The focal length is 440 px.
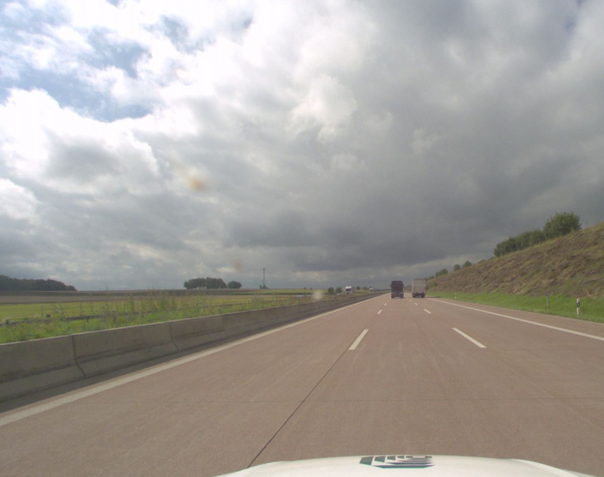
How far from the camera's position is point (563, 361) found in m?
8.01

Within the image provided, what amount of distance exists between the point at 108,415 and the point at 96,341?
13.1ft

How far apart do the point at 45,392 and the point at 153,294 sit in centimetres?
828

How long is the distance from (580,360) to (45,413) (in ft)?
30.2

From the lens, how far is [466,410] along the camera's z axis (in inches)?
198

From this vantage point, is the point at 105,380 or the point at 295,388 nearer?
the point at 295,388

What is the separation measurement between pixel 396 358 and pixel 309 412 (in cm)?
456

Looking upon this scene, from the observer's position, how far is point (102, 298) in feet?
42.4

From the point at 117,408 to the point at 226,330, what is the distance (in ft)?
31.5

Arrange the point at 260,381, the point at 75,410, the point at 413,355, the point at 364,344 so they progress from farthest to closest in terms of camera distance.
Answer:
the point at 364,344
the point at 413,355
the point at 260,381
the point at 75,410

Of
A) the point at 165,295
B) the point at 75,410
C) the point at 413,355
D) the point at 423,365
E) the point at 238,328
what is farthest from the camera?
the point at 238,328

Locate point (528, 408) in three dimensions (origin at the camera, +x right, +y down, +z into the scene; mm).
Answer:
(2782, 2060, 4844)

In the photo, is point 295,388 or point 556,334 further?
point 556,334

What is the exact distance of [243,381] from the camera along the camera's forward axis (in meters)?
7.75

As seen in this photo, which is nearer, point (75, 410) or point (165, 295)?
point (75, 410)

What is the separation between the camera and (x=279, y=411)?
5.60m

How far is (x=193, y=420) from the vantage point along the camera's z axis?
5473 mm

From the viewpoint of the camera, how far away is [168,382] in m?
8.06

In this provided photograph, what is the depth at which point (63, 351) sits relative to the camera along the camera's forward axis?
8.65 metres

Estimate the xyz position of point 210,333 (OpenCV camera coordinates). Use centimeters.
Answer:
(-275, 301, 1467)

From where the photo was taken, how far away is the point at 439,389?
6.23 metres

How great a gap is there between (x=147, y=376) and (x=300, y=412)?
13.8ft

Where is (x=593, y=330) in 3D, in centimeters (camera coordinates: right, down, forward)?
(1017, 311, 1361)
